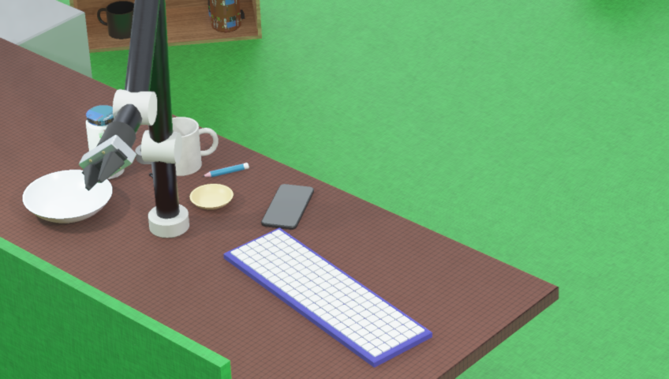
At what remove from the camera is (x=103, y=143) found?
321.4 cm

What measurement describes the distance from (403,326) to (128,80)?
63.4cm

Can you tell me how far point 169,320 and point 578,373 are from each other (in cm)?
126.8

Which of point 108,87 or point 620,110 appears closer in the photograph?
point 108,87

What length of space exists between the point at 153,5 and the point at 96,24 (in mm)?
2507

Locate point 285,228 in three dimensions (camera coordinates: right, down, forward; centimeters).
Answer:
(-9.3, 7.3, 364.9)

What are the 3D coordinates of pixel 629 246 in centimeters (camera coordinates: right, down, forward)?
(72.4, 14.1, 476.7)

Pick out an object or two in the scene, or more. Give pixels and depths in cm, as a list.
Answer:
- keyboard [328,297]: 343.2 cm

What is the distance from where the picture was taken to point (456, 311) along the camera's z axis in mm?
3412

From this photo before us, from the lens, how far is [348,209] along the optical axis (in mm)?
3701

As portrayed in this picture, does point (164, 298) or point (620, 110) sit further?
point (620, 110)

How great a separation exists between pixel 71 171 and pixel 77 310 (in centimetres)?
85.8

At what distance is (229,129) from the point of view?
5.31 meters

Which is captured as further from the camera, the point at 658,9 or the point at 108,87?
the point at 658,9

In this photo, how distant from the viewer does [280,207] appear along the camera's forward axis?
3.70 meters

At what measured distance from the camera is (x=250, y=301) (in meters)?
3.46

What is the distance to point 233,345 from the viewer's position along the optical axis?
10.992 feet

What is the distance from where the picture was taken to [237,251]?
3.56 m
